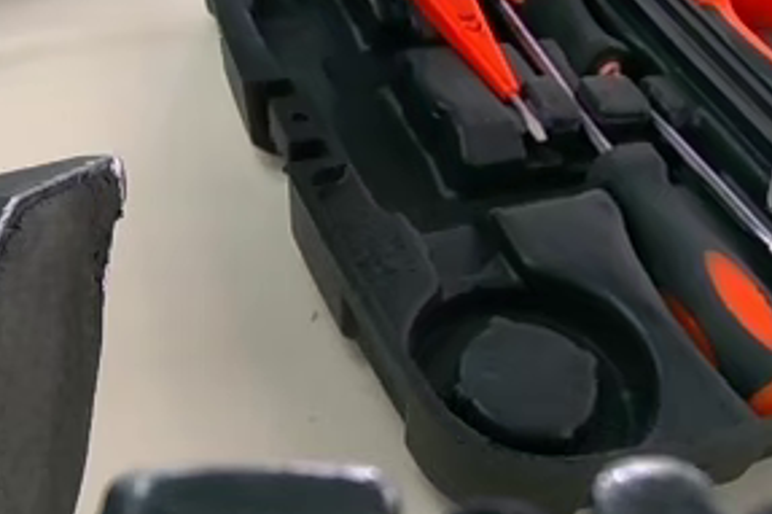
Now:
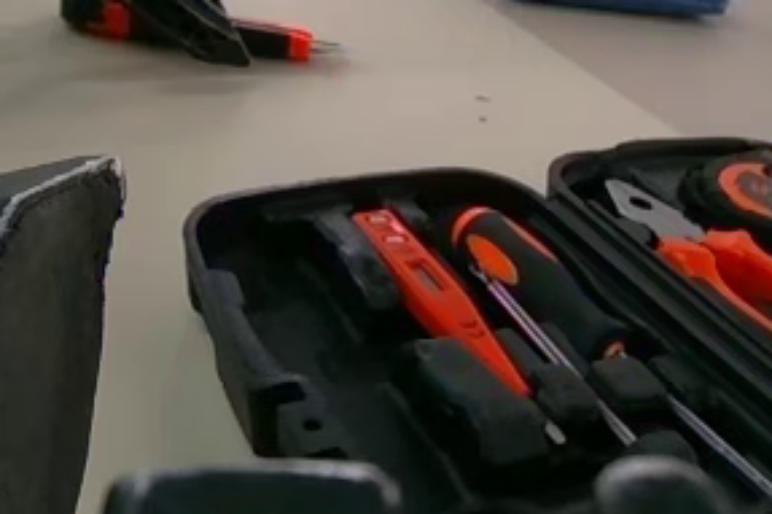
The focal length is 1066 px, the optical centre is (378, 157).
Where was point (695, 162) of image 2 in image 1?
out of view
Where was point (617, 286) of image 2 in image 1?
[624, 9]
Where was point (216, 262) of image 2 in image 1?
out of view
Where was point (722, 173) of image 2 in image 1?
out of view
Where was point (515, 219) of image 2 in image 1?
out of view
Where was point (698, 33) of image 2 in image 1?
out of view
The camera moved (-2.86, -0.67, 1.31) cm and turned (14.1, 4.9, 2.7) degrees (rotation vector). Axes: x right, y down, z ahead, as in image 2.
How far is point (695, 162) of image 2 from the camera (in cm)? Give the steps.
Same point in image 1: out of view, so can't triangulate
Estimated depth ≈ 46.2 cm
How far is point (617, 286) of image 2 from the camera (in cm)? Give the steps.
Same point in image 1: (624, 9)
Lens distortion: small
With the camera's turn undone = (624, 9) rotated by (-14.1, -4.9, -2.7) degrees = (527, 264)
Shift in x = 527 - 617 = -90 px
Pixels from centre = 527 - 378 = 149 px
Depth = (focal length · move right - pixels from centre · move ahead) / shift = (1066 · (-2.86) - 149 · 1.31) / (-90) = (-3048.76 - 195.19) / (-90) = -3243.95 / (-90) = 36.0 cm
